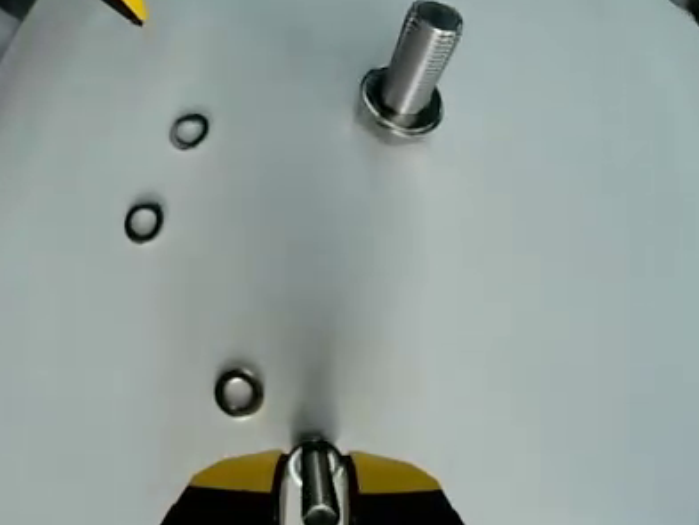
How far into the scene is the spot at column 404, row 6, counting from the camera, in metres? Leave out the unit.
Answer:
0.188
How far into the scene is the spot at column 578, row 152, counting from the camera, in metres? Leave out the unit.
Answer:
0.183
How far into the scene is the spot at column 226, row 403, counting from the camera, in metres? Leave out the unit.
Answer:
0.131
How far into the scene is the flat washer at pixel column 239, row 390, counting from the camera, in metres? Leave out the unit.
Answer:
0.133
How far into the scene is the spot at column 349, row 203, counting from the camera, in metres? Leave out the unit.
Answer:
0.156
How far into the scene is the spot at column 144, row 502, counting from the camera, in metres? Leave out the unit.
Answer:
0.117
